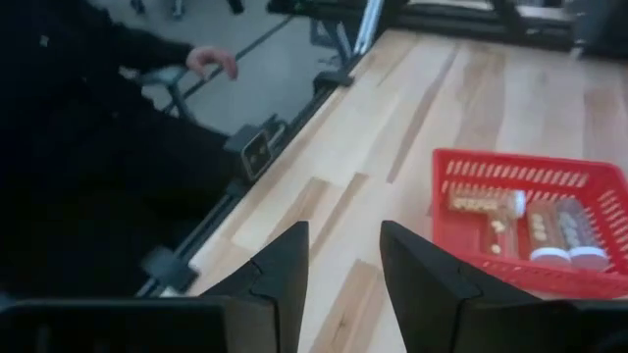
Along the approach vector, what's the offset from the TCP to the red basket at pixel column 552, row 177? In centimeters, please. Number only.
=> 18
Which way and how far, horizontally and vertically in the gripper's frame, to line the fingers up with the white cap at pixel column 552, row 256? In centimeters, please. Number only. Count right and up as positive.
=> [18, -9]
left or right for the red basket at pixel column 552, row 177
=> right
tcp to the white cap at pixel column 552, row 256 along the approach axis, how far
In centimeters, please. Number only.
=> 12
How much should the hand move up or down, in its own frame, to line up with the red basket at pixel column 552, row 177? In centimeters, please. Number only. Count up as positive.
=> -5
